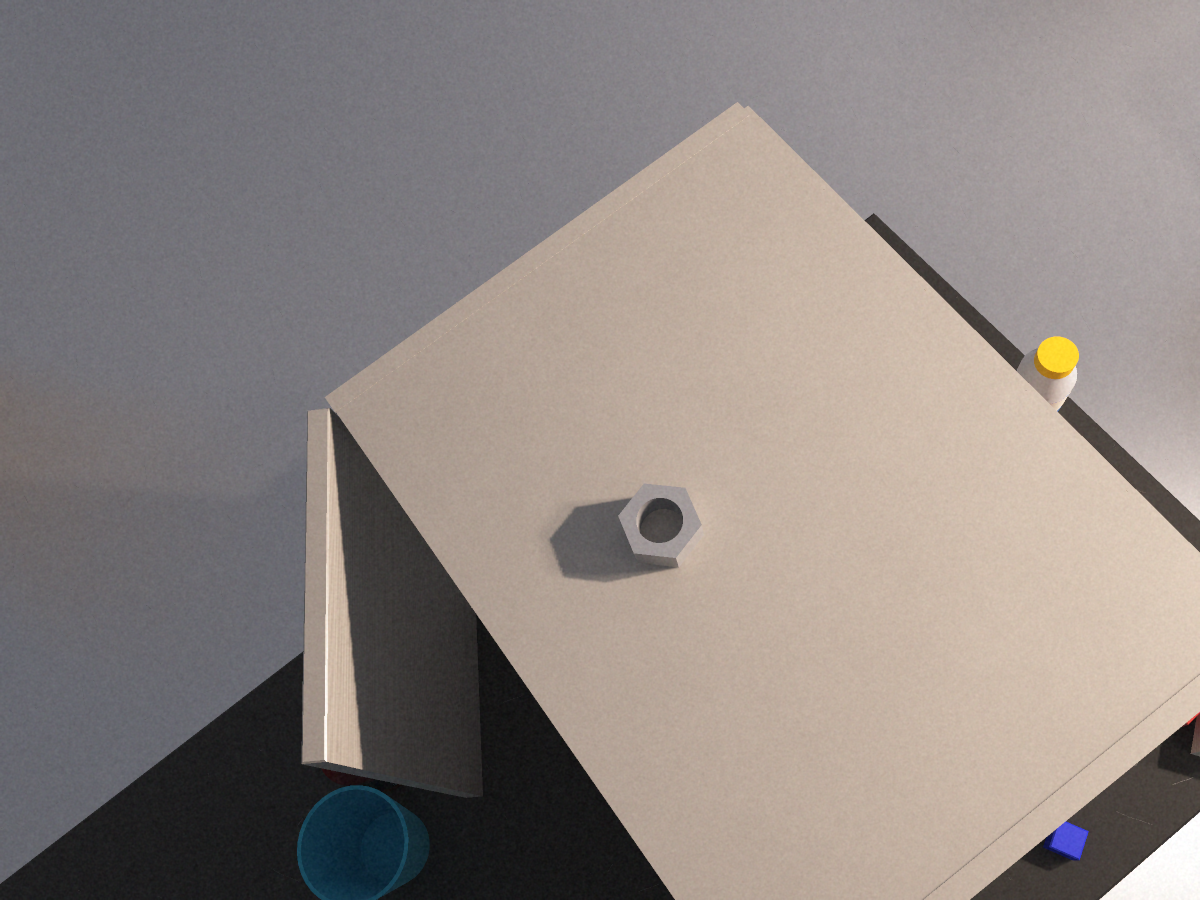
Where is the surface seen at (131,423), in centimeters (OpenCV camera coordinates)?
(-77.8, -4.4, 187.8)

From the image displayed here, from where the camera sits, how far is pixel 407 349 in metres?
0.672

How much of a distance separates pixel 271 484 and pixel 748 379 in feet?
4.332

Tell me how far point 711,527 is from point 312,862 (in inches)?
17.55

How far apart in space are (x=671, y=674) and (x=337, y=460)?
0.237 m

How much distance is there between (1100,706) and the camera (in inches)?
21.69

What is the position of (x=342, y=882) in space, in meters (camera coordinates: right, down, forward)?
(-0.196, 0.329, 0.860)

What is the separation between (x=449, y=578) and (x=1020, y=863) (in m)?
0.484

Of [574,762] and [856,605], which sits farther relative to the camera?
[574,762]

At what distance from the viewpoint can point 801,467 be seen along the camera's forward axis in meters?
0.613

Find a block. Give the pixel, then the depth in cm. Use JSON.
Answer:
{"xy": [1067, 841], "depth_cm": 82.9}

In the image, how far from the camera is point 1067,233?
1755 mm

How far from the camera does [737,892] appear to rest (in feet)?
1.791

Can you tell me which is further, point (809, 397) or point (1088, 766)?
point (809, 397)

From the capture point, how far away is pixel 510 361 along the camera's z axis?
0.660 metres

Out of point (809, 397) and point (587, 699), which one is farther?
point (809, 397)

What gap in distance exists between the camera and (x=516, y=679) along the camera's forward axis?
3.117 ft

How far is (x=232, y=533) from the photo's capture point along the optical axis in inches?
70.26
